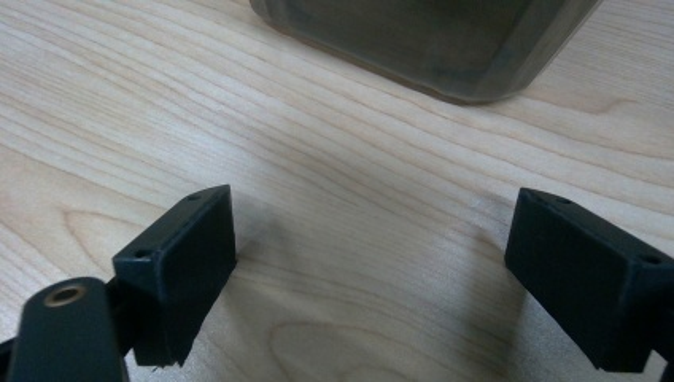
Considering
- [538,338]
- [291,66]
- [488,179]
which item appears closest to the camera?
[538,338]

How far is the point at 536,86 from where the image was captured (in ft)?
0.43

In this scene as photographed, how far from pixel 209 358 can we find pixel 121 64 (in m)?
0.12

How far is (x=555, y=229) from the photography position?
0.07 metres

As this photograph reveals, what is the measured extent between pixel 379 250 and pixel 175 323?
5.7 cm

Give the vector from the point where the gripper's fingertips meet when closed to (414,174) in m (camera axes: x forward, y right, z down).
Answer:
(0.001, 0.017, -0.012)

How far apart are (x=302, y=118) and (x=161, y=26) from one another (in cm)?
8.2

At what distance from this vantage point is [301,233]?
0.341ft

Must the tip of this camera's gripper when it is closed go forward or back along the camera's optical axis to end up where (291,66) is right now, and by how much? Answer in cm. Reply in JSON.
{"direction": "forward", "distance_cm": 2.4}

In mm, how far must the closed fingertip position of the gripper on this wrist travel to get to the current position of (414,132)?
33

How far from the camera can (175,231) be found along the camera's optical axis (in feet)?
0.21

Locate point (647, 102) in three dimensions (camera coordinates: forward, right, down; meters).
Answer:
(0.127, 0.115, -0.033)

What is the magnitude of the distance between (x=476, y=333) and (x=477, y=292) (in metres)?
0.01

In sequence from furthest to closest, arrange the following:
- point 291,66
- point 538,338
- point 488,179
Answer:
point 291,66, point 488,179, point 538,338

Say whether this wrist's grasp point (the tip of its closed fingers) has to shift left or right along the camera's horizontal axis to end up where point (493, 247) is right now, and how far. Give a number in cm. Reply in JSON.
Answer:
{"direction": "right", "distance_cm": 3.7}

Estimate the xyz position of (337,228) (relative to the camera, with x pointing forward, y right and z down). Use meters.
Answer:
(0.105, 0.000, 0.011)

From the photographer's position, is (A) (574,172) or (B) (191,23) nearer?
(A) (574,172)

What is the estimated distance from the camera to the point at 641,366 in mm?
62

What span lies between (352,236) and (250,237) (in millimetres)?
30

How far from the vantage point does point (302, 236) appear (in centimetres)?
10.4

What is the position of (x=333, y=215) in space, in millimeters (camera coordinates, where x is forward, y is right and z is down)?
(107, -1, 8)

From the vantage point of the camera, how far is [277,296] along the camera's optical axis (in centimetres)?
9.6

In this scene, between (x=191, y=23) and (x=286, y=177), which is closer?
(x=286, y=177)

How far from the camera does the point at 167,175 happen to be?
0.11 metres

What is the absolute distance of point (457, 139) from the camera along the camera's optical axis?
12.0 cm

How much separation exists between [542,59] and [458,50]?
26 mm

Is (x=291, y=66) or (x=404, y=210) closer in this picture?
(x=404, y=210)
